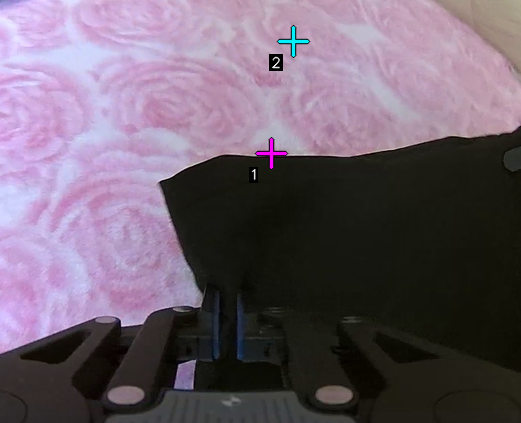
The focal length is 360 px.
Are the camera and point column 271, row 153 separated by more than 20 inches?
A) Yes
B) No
B

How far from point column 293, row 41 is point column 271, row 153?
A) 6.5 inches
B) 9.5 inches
A

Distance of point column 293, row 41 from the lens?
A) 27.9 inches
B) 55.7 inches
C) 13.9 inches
C

